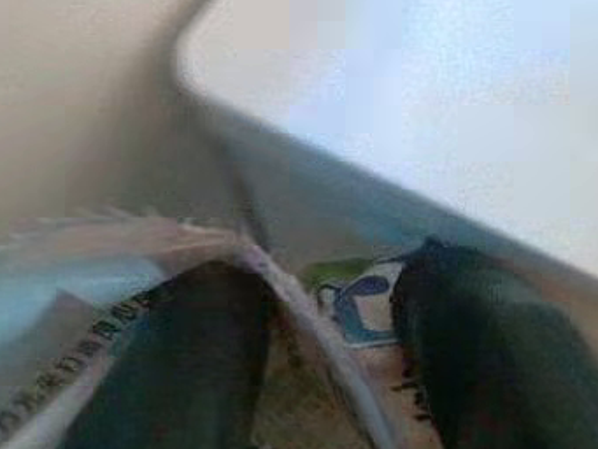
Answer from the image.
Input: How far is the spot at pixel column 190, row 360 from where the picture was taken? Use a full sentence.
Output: In this image, the depth of the spot at pixel column 190, row 360 is roughly 7.2 cm.
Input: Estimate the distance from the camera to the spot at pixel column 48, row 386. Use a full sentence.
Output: From the lens, the spot at pixel column 48, row 386 is about 8.1 cm away.
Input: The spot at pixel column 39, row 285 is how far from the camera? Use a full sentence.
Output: The spot at pixel column 39, row 285 is at a depth of 7.9 cm.
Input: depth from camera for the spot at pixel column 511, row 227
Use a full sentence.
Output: The camera depth at the spot at pixel column 511, row 227 is 9.0 cm.
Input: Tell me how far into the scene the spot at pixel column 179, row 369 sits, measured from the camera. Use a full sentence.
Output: Relative to the camera, the spot at pixel column 179, row 369 sits at a depth of 7.1 cm.
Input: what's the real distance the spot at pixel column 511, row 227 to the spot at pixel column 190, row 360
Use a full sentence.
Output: Measured in 3D, the distance from the spot at pixel column 511, row 227 to the spot at pixel column 190, row 360 is 4.4 cm.
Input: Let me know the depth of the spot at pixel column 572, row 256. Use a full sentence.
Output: Seen from the camera, the spot at pixel column 572, row 256 lies at a depth of 8.7 cm.
